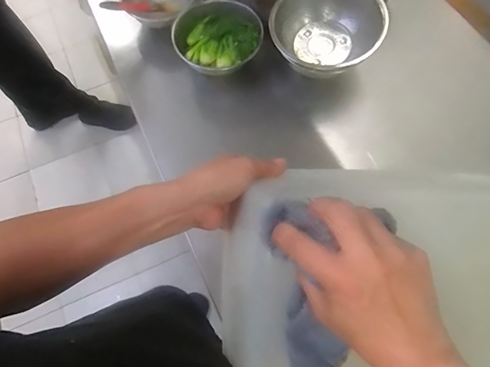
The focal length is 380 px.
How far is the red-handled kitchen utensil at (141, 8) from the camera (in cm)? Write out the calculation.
Opposite edges: (100, 7), (172, 8)
Actual span ≈ 15.0 cm
Apparent span = sqrt((172 - 100)^2 + (8 - 7)^2) = 72 px
Distance from the camera = focal length * actual span / apparent span = 380 * 15.0 / 72 = 79.2 cm
